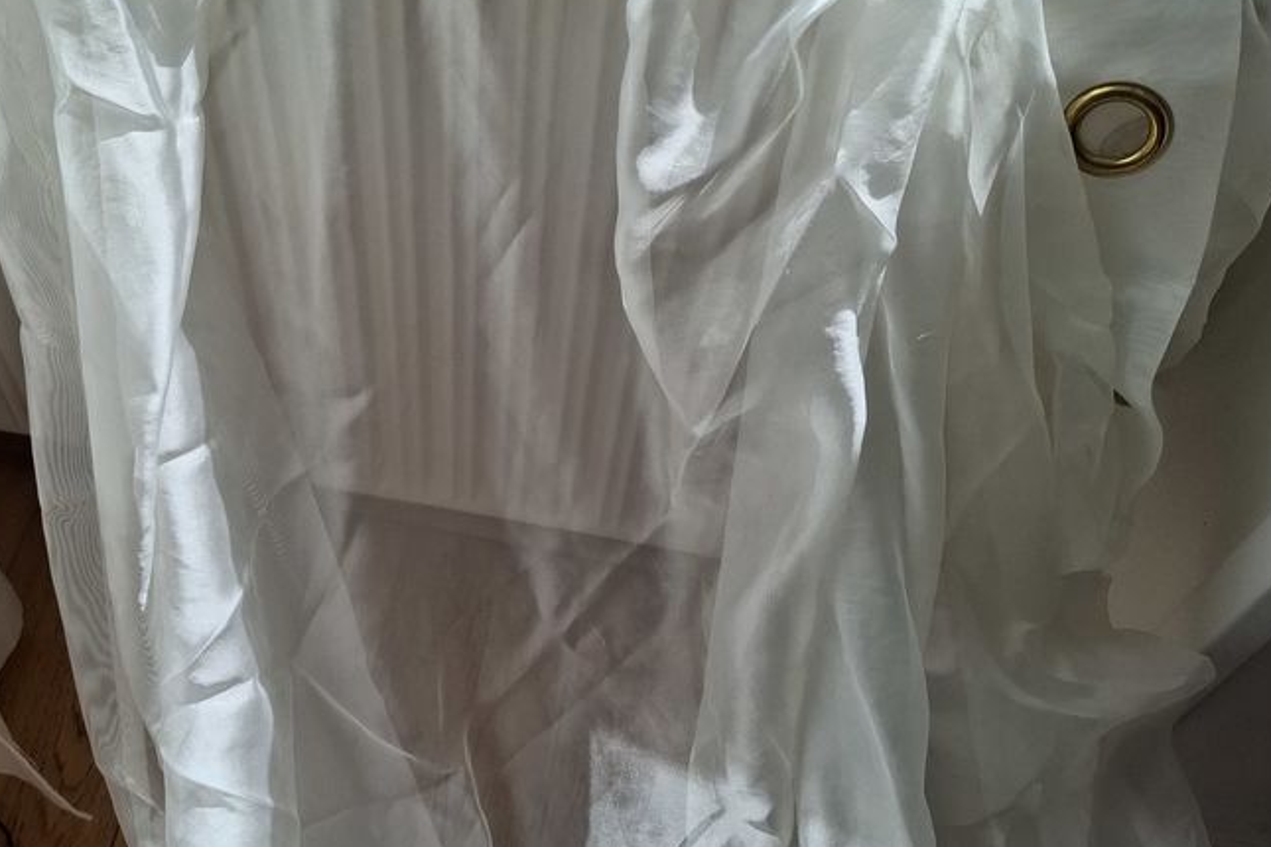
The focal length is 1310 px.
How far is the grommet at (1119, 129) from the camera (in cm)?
77.2
